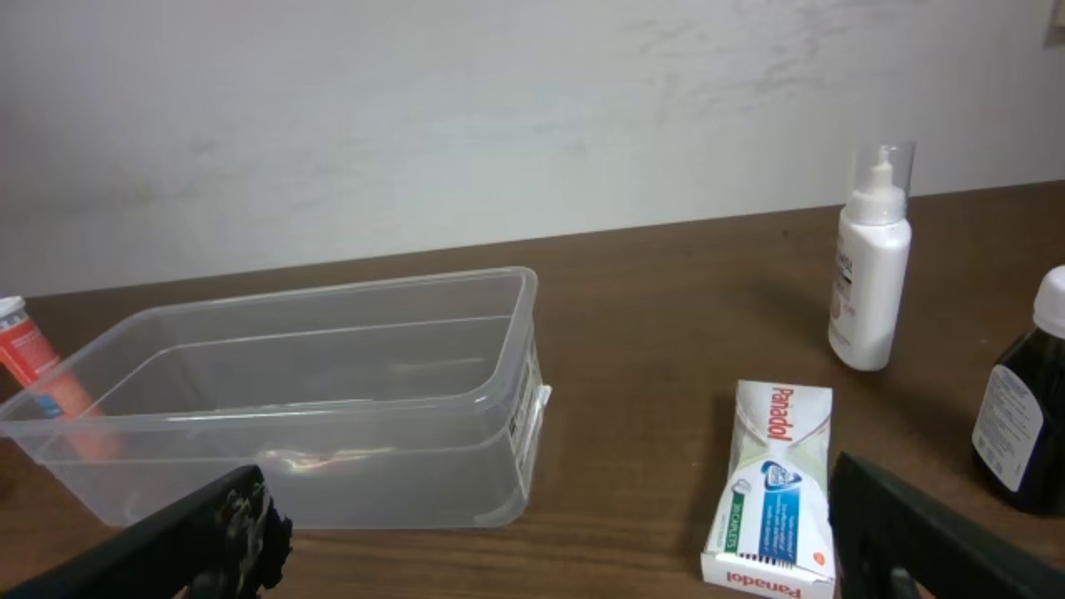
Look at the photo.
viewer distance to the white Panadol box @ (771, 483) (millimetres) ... 247
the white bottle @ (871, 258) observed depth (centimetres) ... 30.5
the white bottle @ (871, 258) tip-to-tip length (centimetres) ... 13.9
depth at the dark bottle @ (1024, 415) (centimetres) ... 23.1
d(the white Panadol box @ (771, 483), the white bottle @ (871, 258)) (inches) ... 5.8
